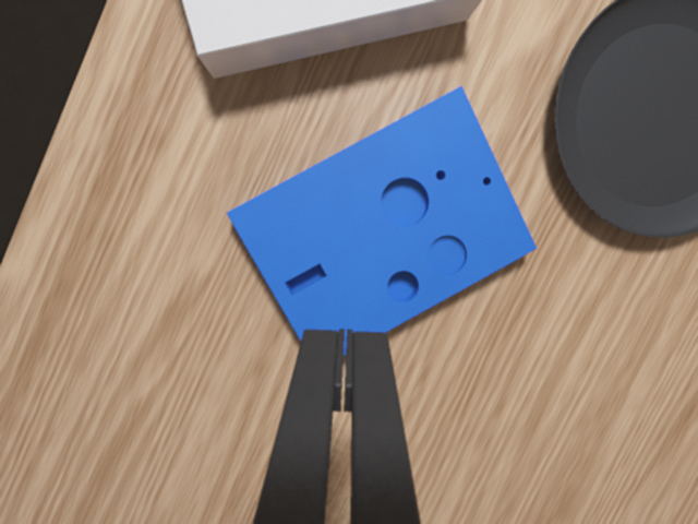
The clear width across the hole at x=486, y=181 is 0.5 cm.
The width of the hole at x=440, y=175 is 0.6 cm.
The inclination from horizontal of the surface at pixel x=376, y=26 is 90 deg.
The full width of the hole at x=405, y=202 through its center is 3.1 cm.
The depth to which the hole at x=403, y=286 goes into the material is 1.0 cm.
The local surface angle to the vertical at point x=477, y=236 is 90 deg.
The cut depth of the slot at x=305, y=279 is 1.0 cm.
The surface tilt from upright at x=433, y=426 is 90 deg.
